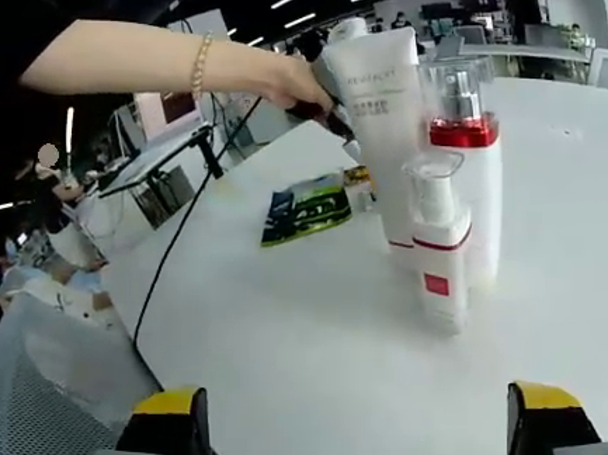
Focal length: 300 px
> Between the point at column 289, row 214 and the point at column 596, row 252, which is nearer the lens? Tell me briefly.
Should be the point at column 596, row 252.
> What distance is the point at column 593, row 146 from the camera at? Answer in a sentence.
The depth is 11.1 inches.
> How far is the point at column 400, row 197 from me, looking through this camera? Tell me briefly.
7.7 inches, roughly.
> What's the camera's distance to the point at column 232, row 298? Tell me briefly.
Somewhere near 12.0 inches.
